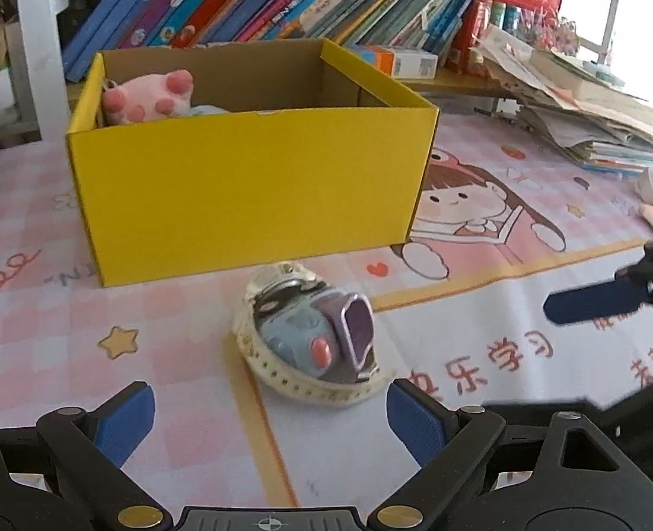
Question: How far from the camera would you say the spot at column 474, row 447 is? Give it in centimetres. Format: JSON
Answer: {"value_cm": 8.3}

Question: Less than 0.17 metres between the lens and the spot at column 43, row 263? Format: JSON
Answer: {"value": false}

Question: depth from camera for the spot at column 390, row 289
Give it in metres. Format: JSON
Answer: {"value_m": 0.319}

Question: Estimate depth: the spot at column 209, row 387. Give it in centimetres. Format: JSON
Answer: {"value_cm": 23.7}

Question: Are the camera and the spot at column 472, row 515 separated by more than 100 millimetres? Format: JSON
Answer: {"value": false}

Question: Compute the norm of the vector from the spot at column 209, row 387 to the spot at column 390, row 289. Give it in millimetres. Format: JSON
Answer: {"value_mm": 148}

